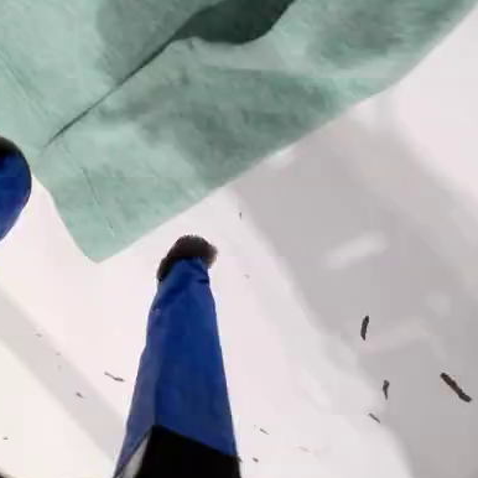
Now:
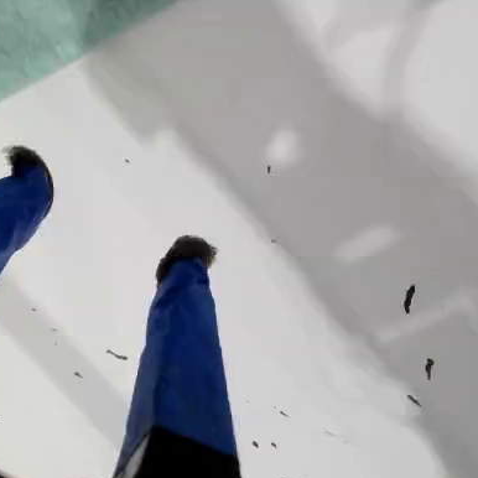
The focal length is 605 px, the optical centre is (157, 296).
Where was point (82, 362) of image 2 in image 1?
[83, 383]
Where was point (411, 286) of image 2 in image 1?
[366, 316]
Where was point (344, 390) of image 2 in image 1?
[317, 408]
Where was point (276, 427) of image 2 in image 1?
[257, 444]
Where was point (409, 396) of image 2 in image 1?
[370, 414]
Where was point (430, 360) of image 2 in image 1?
[386, 382]
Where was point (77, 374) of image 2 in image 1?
[78, 394]
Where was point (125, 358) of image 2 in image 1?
[122, 380]
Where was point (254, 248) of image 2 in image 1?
[234, 281]
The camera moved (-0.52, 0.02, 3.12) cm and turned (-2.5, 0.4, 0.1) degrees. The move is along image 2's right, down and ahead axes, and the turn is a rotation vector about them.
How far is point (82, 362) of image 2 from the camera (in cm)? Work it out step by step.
Match in image 1: (83, 383)
Lens distortion: small
With the camera's turn undone = (83, 383) rotated by (2.5, -0.4, -0.1) degrees = (79, 356)
Parallax in y = 356 - 362 = -6 px, too small to triangulate
Depth by eye ≈ 30.2 cm
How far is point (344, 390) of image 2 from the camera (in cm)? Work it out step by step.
Match in image 1: (317, 408)
Lens distortion: small
With the camera's turn undone = (317, 408) rotated by (2.5, -0.4, -0.1) degrees = (312, 380)
Parallax in x = 312 - 344 = -32 px
Pixels from centre = 312 - 157 = 155 px
Depth = (focal length × move right - pixels from centre × move ahead) / parallax = (605 × (-0.52) - 155 × 3.12) / (-32) = (-314.6 - 483.6) / (-32) = -798.2 / (-32) = 24.9 cm
